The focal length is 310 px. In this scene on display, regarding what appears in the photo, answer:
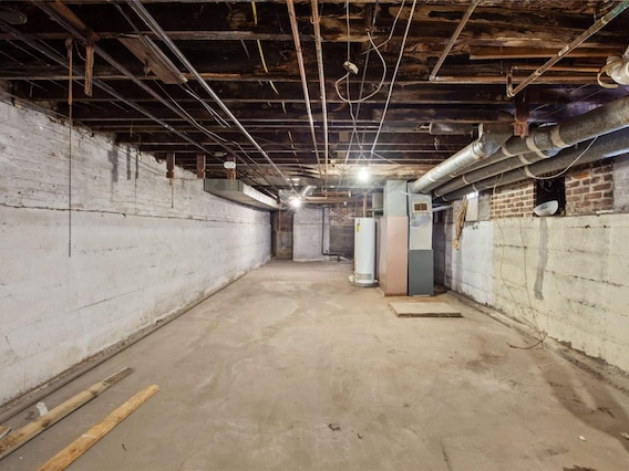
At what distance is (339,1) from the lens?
52.1 inches

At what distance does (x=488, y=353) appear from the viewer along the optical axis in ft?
9.87

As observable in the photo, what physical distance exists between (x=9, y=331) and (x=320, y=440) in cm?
218

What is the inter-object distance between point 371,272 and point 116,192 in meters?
4.69

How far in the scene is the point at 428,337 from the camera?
342cm

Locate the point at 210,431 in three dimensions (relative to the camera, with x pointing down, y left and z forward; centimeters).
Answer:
(116, 61, 183)

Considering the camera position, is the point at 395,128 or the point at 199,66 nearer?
the point at 199,66

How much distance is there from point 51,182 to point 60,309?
39.6 inches

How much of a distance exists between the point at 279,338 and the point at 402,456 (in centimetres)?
190

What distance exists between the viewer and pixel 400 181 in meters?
5.52

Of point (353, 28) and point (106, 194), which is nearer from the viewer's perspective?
point (353, 28)

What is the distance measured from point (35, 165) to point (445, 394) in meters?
3.46

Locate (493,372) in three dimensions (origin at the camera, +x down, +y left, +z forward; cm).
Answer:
(115, -150, 261)

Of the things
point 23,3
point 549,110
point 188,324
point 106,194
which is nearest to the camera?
point 23,3

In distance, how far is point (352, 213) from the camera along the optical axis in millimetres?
11697

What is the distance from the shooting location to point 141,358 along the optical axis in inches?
113

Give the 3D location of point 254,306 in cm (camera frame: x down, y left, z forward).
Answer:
(109, 92, 471)

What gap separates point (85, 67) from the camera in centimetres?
169

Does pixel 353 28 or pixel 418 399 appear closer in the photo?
pixel 353 28

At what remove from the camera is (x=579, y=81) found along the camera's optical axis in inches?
75.1

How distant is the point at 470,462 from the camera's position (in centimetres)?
161

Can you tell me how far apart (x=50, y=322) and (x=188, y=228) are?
252 cm

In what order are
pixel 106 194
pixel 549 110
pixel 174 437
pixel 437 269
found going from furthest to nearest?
pixel 437 269, pixel 106 194, pixel 549 110, pixel 174 437
